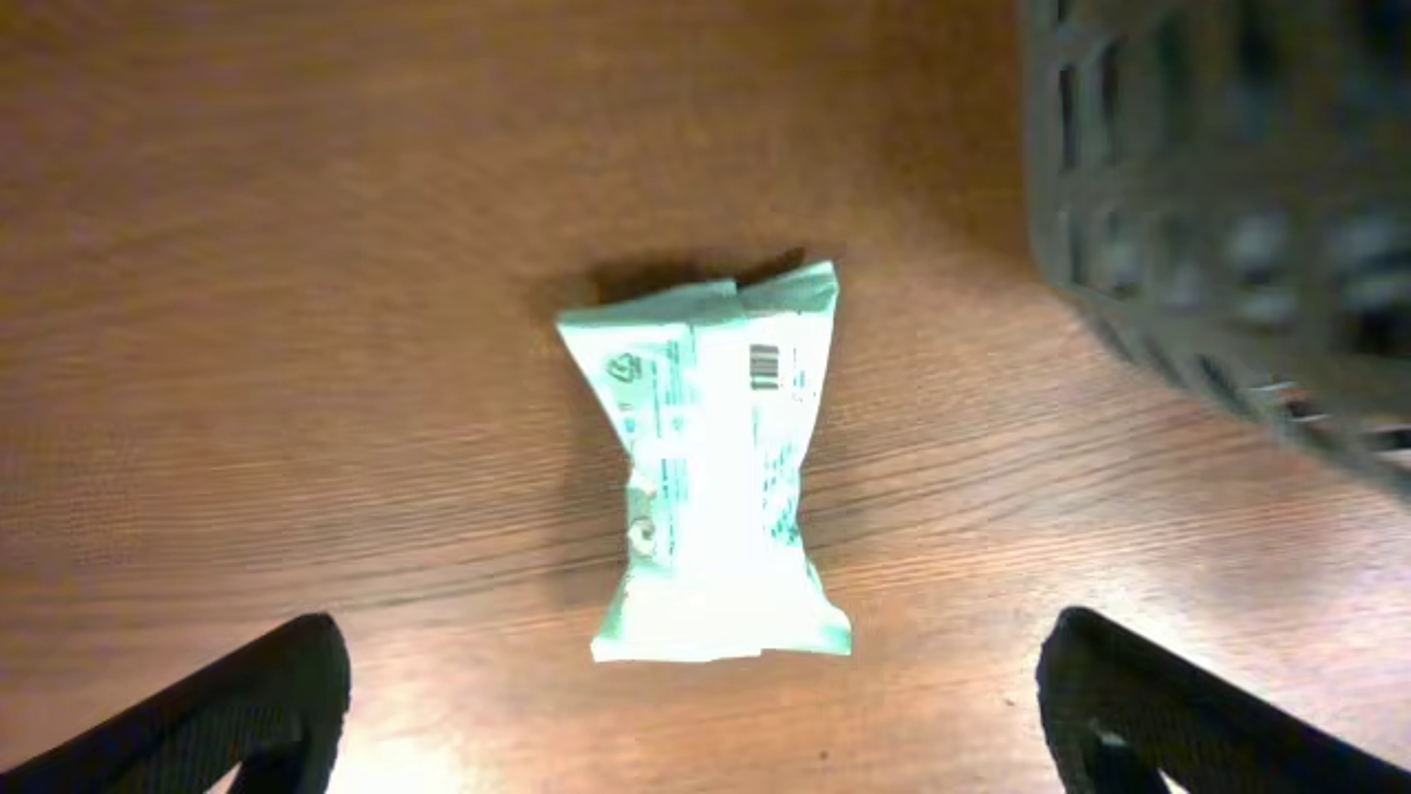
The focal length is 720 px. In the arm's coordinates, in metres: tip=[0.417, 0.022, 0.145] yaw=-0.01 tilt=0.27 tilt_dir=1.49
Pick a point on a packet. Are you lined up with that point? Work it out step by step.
Packet: at (702, 356)
Spot straight below the gripper: (697, 438)
Offset right in the picture: about 0.002 m
Offset up in the picture: about 0.024 m
Picture right, in the arm's axes = (cos(yaw), sin(yaw)) = (cos(-0.01), sin(-0.01)) = (1.000, -0.010)
Picture up, in the arm's axes = (-sin(yaw), cos(yaw)) = (0.010, 1.000)
Move = offset right * picture right + offset up * picture up = 0.002 * (1.000, -0.010) + 0.024 * (0.010, 1.000) = (0.002, 0.024) m
Target = tip + move = (0.417, 0.022) + (0.002, 0.024) = (0.419, 0.046) m
Distance to move = sqrt(0.002^2 + 0.024^2) = 0.024 m
Lined up (within 0.02 m)? 0.024 >= 0.02, so no
